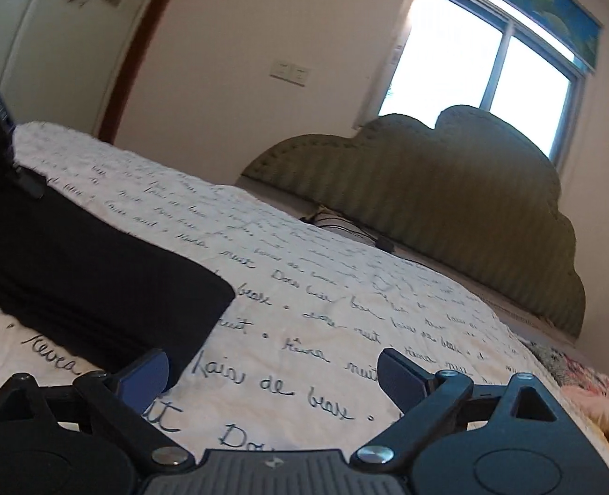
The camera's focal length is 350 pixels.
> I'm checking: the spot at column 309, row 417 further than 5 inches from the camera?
Yes.
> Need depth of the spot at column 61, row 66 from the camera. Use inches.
The spot at column 61, row 66 lies at roughly 38.9 inches from the camera.
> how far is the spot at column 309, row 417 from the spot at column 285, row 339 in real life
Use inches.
The direct distance between the spot at column 285, row 339 and the spot at column 309, row 417 works out to 3.6 inches.
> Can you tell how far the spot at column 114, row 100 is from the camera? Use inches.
The distance between the lens and the spot at column 114, row 100 is 58.1 inches.
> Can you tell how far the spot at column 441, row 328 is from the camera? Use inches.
In this image, the depth of the spot at column 441, row 328 is roughly 19.2 inches.
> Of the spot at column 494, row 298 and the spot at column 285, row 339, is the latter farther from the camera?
No.
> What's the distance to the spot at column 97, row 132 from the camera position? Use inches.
The distance between the camera and the spot at column 97, row 132 comes out to 58.3 inches.
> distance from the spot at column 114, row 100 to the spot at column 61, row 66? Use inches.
The 3D distance between the spot at column 114, row 100 and the spot at column 61, row 66 comes to 19.2 inches.
